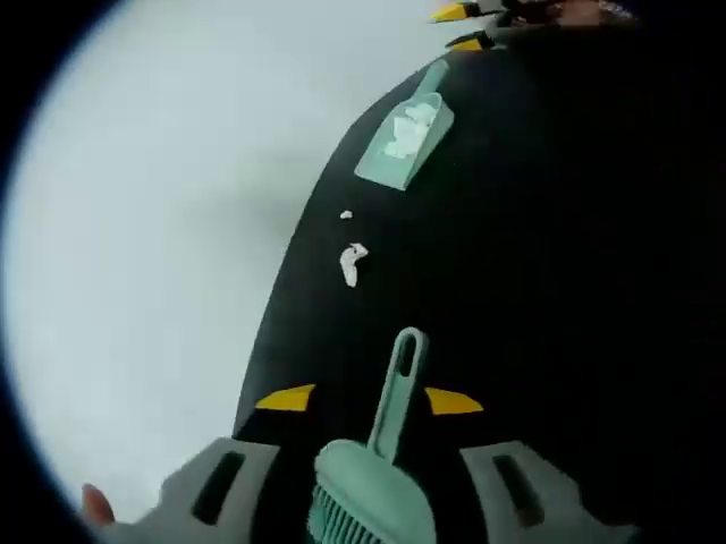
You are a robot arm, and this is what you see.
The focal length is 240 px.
Input: Distance of the point at x=408, y=160 relative to the point at x=362, y=266, in cm? Roughly is fine. Digits only.
Output: 13
Input: Do you see a black tabletop anywhere?
Output: yes
